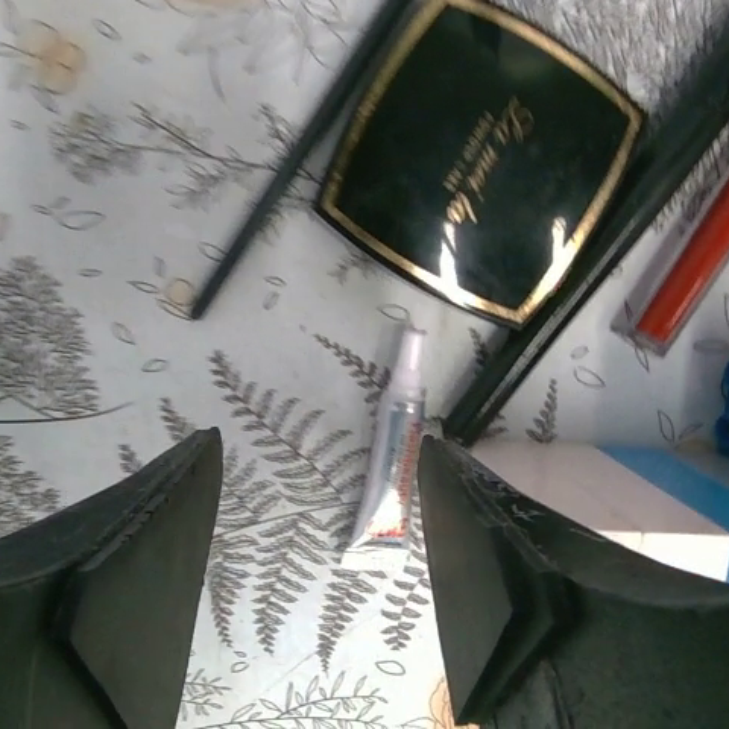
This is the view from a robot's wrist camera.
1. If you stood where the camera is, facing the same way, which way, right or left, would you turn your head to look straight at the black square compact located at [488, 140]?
right
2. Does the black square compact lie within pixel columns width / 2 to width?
yes
